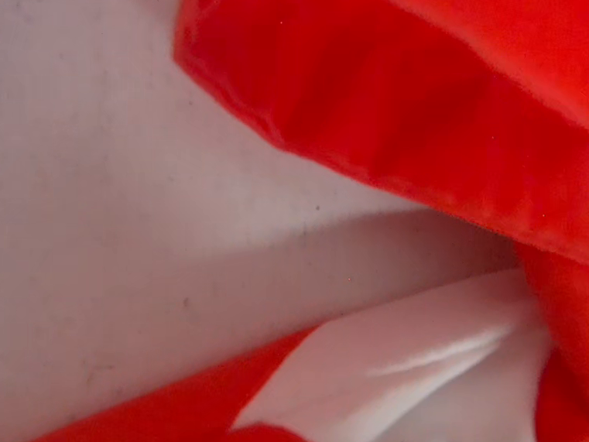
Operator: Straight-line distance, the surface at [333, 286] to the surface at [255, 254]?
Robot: around 0.016 m
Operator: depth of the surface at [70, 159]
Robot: around 0.083 m
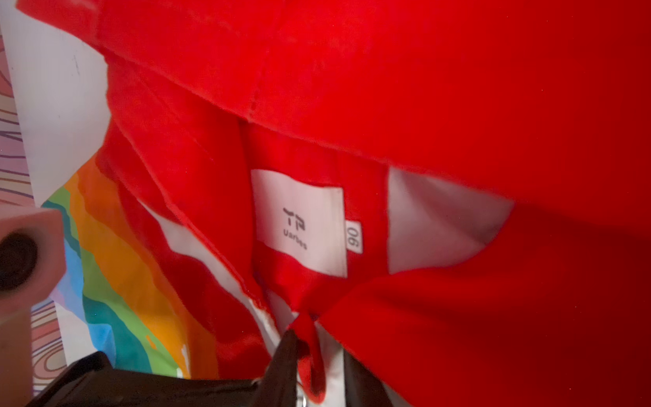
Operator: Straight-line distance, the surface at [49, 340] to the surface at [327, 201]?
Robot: around 0.704 m
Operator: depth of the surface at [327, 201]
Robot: around 0.093 m
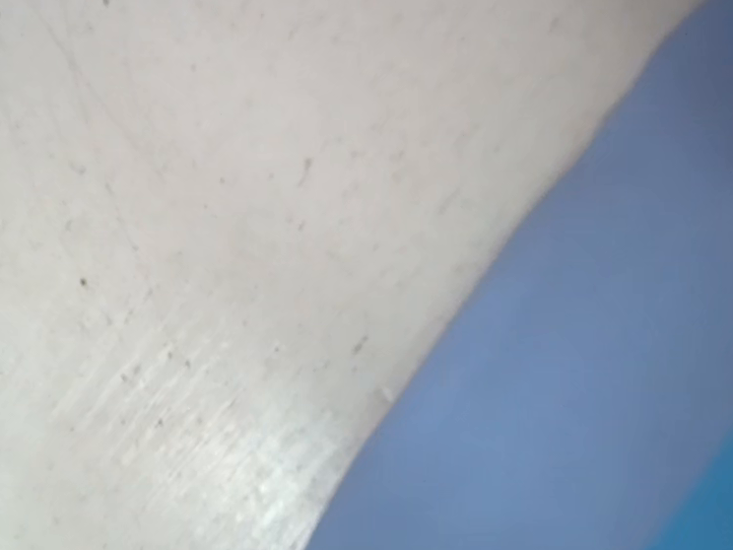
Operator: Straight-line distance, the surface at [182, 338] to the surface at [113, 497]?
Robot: around 0.027 m
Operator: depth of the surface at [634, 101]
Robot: around 0.084 m
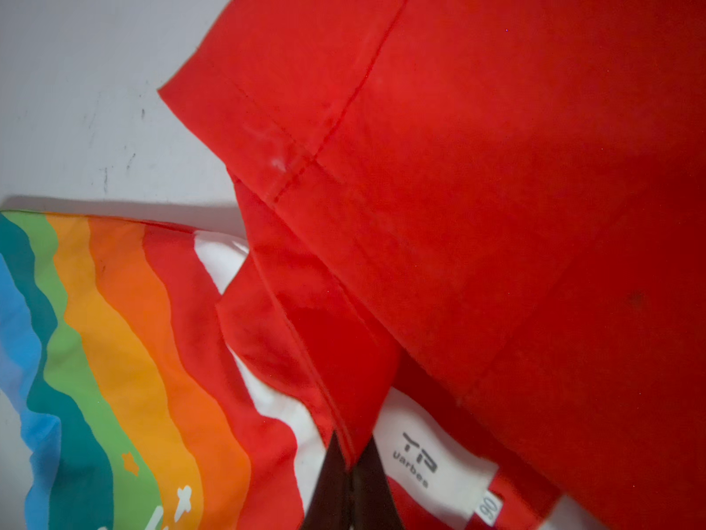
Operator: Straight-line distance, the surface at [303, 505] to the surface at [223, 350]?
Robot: around 0.069 m
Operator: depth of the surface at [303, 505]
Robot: around 0.118 m
